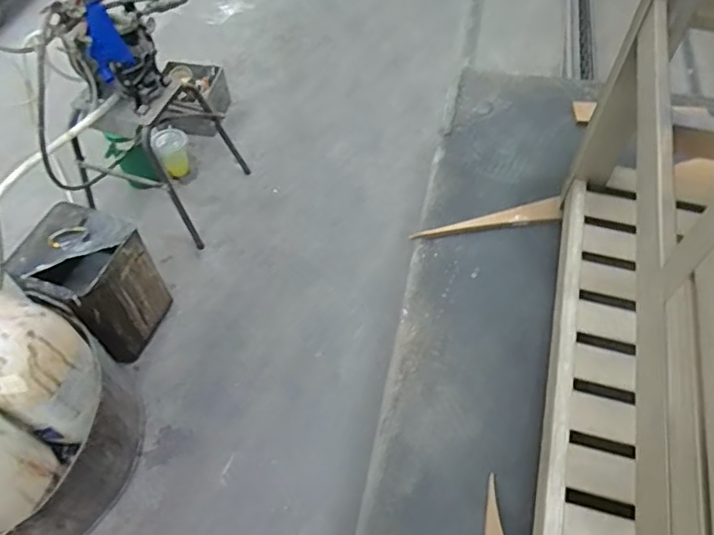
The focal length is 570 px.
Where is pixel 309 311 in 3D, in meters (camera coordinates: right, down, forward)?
(-0.139, 0.131, 1.670)

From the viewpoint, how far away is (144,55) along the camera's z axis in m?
1.446

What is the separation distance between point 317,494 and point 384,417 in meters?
0.430

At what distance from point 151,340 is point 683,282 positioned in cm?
141.4

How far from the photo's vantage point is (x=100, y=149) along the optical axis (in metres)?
1.621

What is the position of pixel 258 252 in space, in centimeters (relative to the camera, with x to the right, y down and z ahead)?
(-30.7, -4.8, 177.1)

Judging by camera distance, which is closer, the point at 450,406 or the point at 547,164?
the point at 450,406

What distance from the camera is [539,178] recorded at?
4.670 feet

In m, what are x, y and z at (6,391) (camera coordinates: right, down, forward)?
(-0.677, 0.240, 1.117)

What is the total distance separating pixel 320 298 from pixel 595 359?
0.884 m

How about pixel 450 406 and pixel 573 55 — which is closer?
pixel 450 406

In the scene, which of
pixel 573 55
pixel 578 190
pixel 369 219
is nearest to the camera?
pixel 578 190

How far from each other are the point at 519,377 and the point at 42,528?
3.286 feet

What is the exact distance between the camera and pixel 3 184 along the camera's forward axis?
1241 millimetres

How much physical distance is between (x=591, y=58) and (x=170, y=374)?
6.407 ft

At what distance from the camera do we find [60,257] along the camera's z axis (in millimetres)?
1350

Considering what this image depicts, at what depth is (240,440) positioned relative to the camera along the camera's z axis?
1449 millimetres

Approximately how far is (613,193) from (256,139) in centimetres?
122.6

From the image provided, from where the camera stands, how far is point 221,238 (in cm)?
180.3

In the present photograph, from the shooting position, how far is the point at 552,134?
4.886 feet

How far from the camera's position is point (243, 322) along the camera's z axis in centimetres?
167.1

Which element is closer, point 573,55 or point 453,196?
point 453,196

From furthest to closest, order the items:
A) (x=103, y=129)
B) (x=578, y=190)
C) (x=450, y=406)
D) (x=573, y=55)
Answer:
(x=573, y=55) → (x=103, y=129) → (x=578, y=190) → (x=450, y=406)
